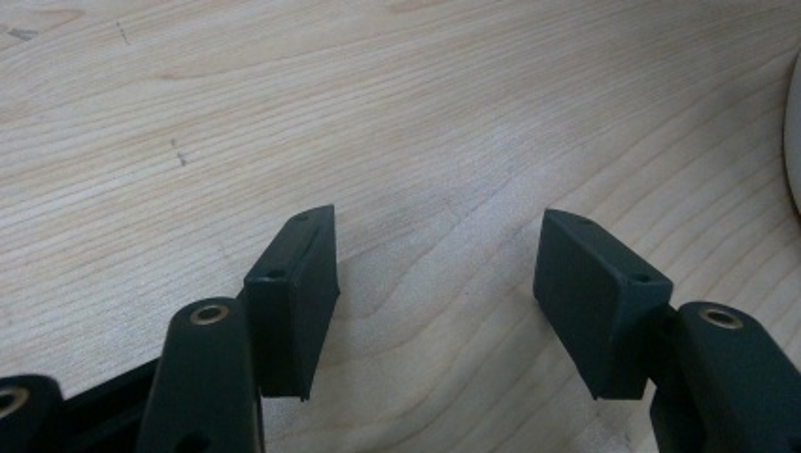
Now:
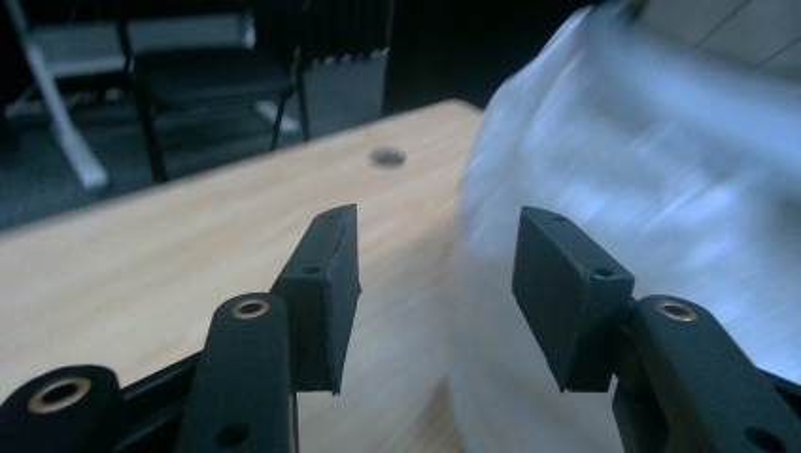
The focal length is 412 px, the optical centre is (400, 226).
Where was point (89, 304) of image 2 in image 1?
out of view
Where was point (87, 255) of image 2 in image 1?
out of view
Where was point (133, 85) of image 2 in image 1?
out of view
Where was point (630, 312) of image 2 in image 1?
on the gripper
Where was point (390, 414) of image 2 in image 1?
[620, 121]
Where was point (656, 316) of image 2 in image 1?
on the gripper
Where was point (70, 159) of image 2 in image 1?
out of view
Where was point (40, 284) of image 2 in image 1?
out of view
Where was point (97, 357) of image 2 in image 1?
out of view
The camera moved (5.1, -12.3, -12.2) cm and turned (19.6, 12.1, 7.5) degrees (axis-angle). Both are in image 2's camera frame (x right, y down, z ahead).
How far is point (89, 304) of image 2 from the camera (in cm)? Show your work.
Same point in image 1: out of view, so can't triangulate
Depth ~ 32.1 cm
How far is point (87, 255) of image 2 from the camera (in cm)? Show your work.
Same point in image 1: out of view, so can't triangulate
Depth ~ 35.8 cm
